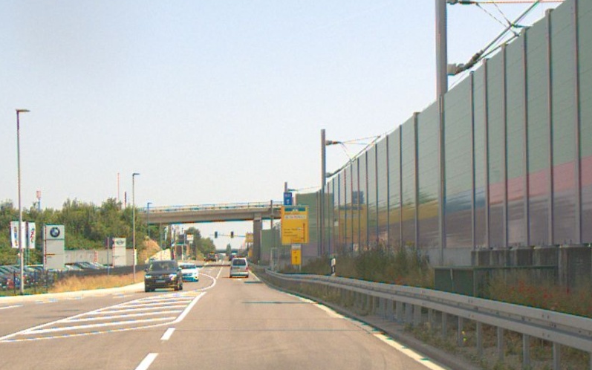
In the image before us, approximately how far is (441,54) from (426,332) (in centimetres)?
1780

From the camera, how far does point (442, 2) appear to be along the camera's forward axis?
37966mm

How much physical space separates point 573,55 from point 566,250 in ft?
11.7

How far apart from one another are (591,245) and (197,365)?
973cm

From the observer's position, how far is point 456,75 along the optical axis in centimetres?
3806

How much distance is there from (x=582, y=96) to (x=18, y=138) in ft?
122

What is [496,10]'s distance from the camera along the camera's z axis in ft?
123

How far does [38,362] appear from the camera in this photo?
16.3 meters

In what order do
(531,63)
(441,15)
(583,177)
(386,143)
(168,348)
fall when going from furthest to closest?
(386,143)
(441,15)
(531,63)
(583,177)
(168,348)

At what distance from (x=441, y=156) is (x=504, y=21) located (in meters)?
4.41

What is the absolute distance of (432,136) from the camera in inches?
1554

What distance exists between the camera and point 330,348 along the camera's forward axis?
741 inches

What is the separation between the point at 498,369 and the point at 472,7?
84.4 ft

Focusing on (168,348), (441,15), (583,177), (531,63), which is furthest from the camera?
(441,15)

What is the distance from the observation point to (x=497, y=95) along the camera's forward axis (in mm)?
29663

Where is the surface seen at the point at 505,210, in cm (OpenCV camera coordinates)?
(496, 59, 2857)

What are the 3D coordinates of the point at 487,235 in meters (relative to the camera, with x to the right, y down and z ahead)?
(4.89, 1.25, 30.74)

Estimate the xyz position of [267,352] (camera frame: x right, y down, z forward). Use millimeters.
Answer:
(-424, 2420, 18109)

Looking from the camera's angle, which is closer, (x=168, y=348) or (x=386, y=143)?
(x=168, y=348)

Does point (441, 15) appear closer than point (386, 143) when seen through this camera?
Yes

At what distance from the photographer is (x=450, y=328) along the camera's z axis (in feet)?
70.6

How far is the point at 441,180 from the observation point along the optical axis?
37.5 metres

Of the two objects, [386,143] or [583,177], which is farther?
[386,143]
